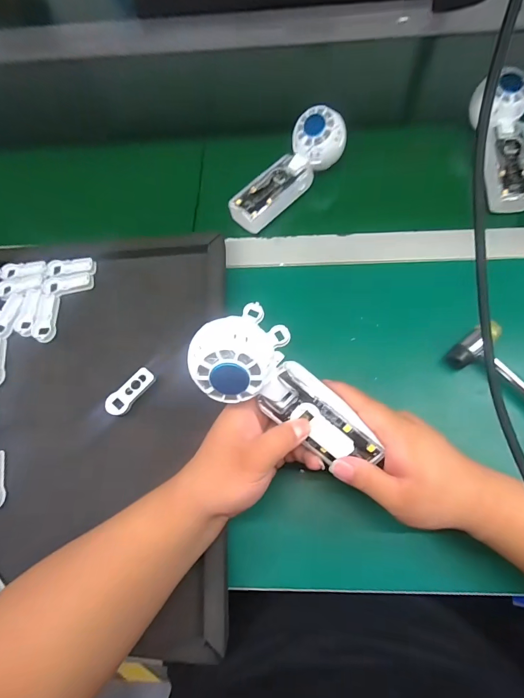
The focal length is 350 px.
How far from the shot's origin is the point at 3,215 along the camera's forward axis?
699 millimetres

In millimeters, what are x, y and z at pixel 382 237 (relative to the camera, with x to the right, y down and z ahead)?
(145, -130, 423)

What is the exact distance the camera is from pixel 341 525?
0.36 metres

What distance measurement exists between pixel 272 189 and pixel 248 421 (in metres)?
0.31

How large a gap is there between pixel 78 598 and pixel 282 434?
18.7 centimetres

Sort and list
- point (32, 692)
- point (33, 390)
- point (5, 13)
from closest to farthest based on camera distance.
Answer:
point (32, 692) → point (33, 390) → point (5, 13)

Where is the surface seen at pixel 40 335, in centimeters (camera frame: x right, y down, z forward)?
(-24.6, -1.2, 41.7)

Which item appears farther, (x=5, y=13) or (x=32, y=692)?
(x=5, y=13)

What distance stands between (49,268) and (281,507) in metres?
0.39

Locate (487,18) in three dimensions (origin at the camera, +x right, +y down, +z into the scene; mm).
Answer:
(356, -511, 584)

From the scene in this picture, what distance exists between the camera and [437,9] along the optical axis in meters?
0.62

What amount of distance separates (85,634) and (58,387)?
242 mm

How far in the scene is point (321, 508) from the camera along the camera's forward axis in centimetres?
37.5

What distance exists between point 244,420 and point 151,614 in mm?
181

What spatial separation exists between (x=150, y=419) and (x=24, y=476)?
13.4cm

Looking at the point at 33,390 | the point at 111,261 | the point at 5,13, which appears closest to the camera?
the point at 33,390

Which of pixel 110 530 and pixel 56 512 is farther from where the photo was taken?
pixel 56 512

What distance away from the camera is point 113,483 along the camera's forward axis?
0.34 metres

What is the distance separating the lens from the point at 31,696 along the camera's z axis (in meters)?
0.22

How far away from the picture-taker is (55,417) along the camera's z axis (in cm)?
38.0

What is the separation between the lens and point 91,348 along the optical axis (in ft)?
1.35

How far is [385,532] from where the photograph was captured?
1.143 ft

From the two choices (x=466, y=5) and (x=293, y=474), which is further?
(x=466, y=5)
